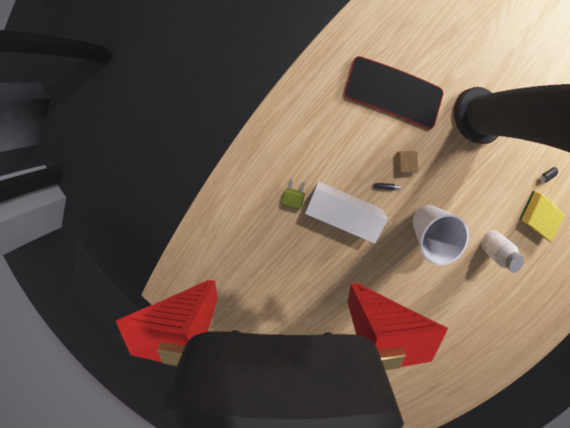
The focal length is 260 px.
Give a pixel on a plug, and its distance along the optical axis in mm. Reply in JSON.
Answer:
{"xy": [293, 196], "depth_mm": 389}

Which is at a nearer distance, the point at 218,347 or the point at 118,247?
the point at 218,347

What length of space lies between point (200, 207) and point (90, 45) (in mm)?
1423

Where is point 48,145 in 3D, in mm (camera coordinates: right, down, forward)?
(-1907, -550, 1397)

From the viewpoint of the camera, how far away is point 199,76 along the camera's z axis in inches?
40.42

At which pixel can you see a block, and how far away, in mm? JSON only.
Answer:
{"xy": [346, 212], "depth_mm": 351}

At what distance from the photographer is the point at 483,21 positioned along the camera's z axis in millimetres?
249

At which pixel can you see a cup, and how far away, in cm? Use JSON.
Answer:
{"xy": [440, 234], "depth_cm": 35.5}

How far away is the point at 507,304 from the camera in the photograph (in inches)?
14.87

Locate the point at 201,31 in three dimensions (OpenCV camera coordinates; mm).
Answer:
(-393, -859, 956)

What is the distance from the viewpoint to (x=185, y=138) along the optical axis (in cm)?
113.2

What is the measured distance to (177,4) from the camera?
0.924 m

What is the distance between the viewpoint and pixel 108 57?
1052 mm

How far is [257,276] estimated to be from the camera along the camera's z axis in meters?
0.473

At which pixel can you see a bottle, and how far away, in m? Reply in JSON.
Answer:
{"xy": [502, 251], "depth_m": 0.296}

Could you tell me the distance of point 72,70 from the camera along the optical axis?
45.64 inches

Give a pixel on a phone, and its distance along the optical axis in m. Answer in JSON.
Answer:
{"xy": [394, 92], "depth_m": 0.323}

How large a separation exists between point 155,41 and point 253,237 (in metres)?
1.255

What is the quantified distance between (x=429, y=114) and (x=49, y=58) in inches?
100.45

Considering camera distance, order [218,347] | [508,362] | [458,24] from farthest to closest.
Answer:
[508,362] → [458,24] → [218,347]

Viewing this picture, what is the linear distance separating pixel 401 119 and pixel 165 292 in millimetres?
602

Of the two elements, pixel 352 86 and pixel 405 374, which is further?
pixel 405 374

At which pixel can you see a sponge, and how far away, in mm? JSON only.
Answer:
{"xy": [541, 216], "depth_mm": 290}
